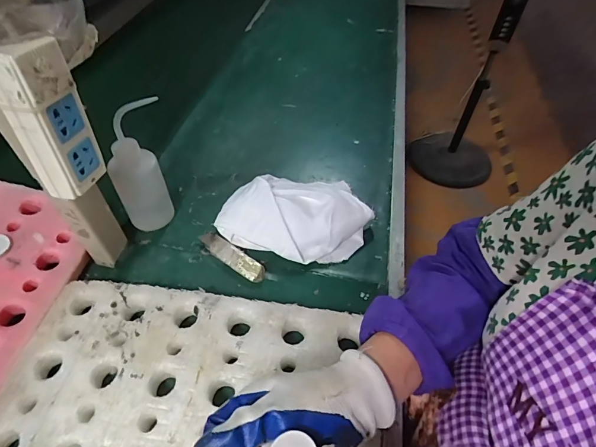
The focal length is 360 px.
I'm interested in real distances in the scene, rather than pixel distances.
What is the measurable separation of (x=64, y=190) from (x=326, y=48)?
2.502ft

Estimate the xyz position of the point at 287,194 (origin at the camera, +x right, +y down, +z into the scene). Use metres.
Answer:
(-0.014, -0.042, 0.509)

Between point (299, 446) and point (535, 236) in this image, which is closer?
point (299, 446)

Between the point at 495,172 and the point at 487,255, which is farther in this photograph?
the point at 495,172

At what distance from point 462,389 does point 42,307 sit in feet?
1.49

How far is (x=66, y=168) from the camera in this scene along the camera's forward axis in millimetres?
325

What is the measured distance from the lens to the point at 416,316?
32.4cm

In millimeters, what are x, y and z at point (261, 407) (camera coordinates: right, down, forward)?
(-25, 126, 249)

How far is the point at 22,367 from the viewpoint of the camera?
0.37m

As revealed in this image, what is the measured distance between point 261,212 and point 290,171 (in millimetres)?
148

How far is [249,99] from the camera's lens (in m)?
0.76

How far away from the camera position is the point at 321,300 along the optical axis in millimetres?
463

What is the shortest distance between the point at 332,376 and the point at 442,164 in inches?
66.37

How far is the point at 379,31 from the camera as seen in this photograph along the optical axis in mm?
1039

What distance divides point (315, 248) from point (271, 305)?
0.11m

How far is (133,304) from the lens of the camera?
42.4 cm

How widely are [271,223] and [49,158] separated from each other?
261 mm

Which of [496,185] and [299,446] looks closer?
[299,446]

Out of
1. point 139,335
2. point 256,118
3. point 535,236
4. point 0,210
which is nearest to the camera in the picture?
point 535,236

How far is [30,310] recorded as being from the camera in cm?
40.3

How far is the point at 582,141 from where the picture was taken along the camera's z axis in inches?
77.26

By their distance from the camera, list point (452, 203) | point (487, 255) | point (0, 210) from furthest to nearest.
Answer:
point (452, 203) → point (0, 210) → point (487, 255)

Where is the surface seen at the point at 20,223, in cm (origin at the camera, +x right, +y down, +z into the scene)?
(-35.5, -0.1, 46.2)
